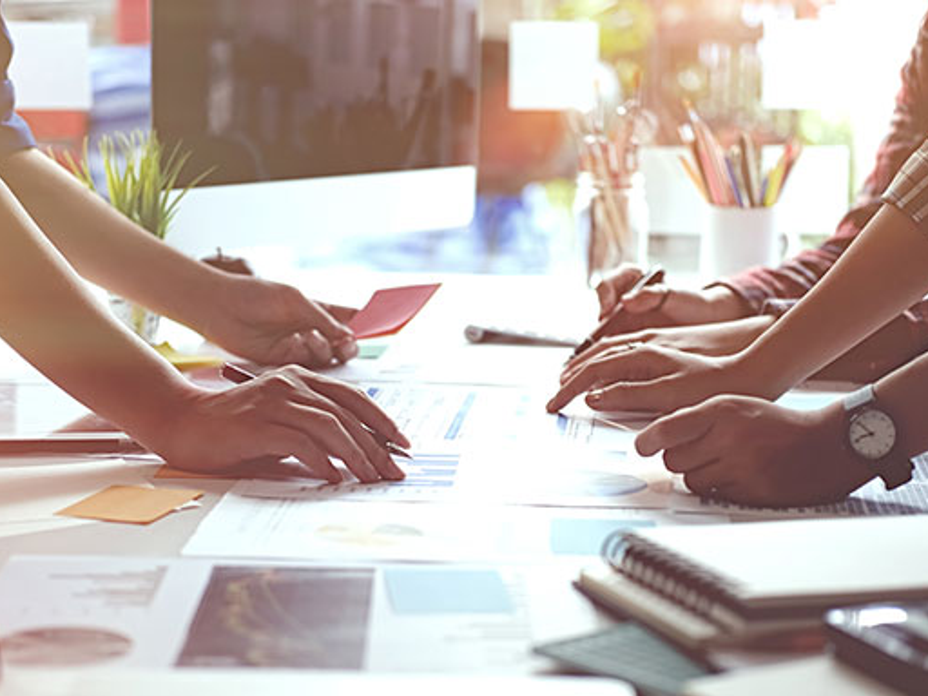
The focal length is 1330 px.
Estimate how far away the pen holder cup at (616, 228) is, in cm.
195.5
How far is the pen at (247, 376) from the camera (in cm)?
98.6
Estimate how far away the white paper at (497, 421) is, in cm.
113.9
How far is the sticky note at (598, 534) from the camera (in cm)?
80.0
